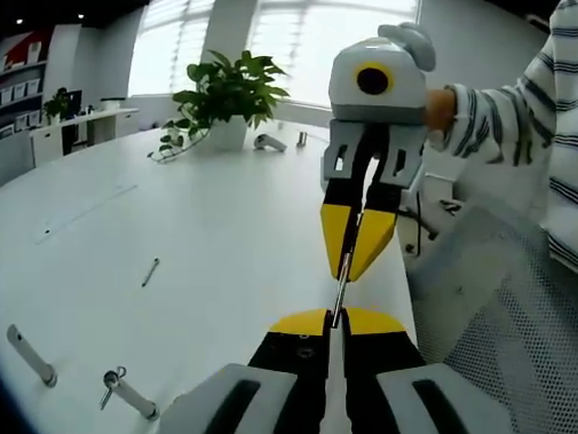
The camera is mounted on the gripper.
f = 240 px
1. depth from camera for the spot at pixel <481, 215>
0.237 metres
2. Order the spot at pixel <495, 363> and the spot at pixel <480, 127> by distance to the camera: which is closest?
the spot at pixel <495, 363>
3. Camera-to-spot at pixel <315, 285> range?
0.289 metres
